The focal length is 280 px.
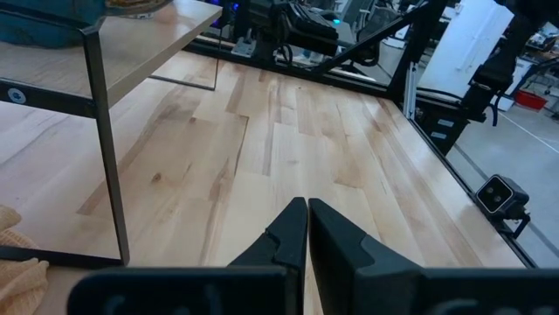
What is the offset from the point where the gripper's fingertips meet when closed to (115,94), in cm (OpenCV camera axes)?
(-11.1, -6.0, 6.2)

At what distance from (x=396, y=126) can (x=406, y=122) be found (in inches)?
2.82

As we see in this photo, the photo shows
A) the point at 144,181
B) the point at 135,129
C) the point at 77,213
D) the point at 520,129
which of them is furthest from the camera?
the point at 520,129

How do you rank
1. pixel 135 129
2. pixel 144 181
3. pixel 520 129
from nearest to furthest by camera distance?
1. pixel 144 181
2. pixel 135 129
3. pixel 520 129

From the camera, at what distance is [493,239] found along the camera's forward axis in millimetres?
404

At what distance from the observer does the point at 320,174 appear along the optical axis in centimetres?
42.9

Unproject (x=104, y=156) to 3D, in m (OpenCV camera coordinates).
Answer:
(-0.106, -0.003, 0.168)

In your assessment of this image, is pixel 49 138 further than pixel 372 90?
No

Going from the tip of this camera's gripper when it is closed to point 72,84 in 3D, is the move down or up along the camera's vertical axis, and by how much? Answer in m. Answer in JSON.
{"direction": "up", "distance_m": 0.061}

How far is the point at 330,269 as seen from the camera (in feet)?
0.240

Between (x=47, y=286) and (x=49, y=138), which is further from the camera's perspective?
(x=49, y=138)

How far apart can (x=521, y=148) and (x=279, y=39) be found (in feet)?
11.557

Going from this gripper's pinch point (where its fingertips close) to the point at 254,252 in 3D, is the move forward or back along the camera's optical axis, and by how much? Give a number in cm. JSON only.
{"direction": "back", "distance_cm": 4.5}

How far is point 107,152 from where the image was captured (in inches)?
6.66

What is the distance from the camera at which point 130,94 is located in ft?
1.560

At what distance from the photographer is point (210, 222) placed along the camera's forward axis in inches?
11.79

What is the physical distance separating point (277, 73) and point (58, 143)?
0.545 meters

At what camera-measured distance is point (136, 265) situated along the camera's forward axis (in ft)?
0.788

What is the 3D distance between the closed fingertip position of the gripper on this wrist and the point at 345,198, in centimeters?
29.9

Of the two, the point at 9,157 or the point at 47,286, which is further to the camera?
the point at 9,157

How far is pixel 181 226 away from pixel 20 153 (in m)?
0.201

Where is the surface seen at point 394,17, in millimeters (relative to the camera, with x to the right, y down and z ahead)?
(321, -407, 801)

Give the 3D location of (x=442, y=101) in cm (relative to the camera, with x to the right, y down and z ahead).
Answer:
(56.3, -20.9, 98.4)

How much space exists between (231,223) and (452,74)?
3772 millimetres

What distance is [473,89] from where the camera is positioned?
3.102 ft

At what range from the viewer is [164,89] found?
523 millimetres

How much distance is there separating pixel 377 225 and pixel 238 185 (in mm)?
186
